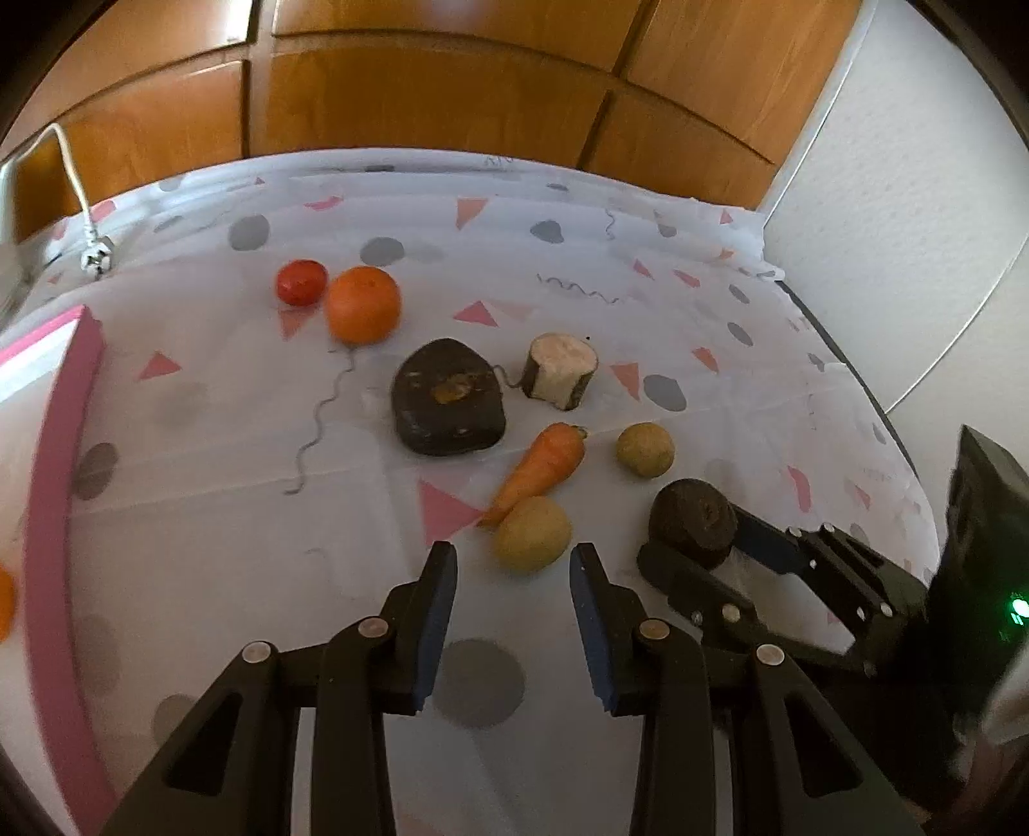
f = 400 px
camera-nearest of the round yellow fruit seen at (534, 535) and the carrot seen at (555, 454) = round yellow fruit
the round yellow fruit seen at (534, 535) width (centimetres) = 2.8
